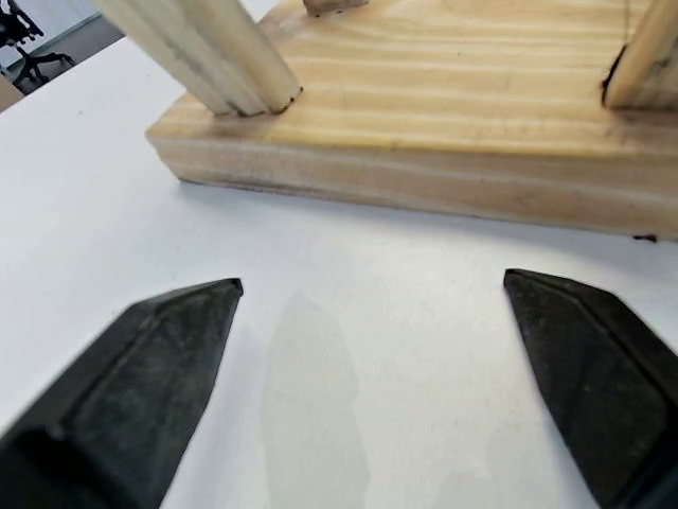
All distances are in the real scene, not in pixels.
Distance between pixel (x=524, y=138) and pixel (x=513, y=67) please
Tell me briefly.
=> Approximately 4.0 cm.
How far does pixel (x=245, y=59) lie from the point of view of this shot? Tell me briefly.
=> I'd estimate 11.8 cm.
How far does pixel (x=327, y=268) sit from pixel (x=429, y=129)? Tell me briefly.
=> Just about 5.8 cm.
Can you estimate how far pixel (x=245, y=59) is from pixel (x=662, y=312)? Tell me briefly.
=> About 15.7 cm, straight-line.
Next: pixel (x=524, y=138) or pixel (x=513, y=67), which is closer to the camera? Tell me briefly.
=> Pixel (x=524, y=138), I think.
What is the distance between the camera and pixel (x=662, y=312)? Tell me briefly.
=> Around 8.8 cm.
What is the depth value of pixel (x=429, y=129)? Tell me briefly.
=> Maybe 10.6 cm.
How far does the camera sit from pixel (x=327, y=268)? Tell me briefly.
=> 11.8 cm.
